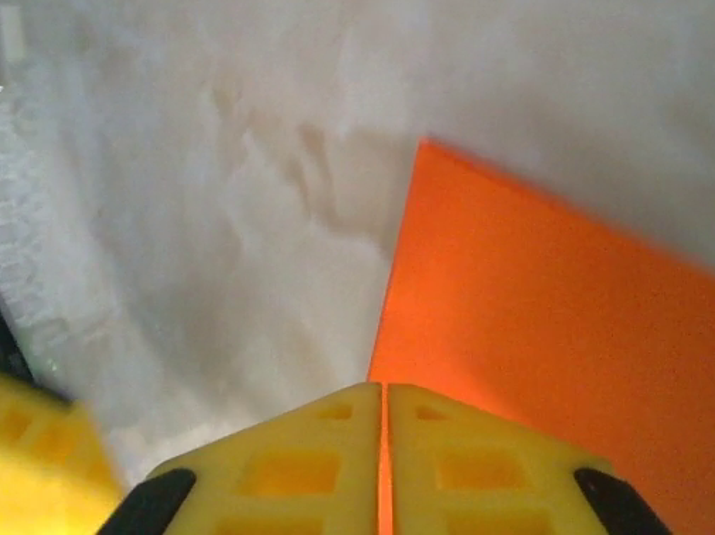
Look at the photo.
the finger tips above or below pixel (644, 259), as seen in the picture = below
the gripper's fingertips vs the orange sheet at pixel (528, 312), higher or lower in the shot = lower
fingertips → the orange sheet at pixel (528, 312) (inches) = 1.1
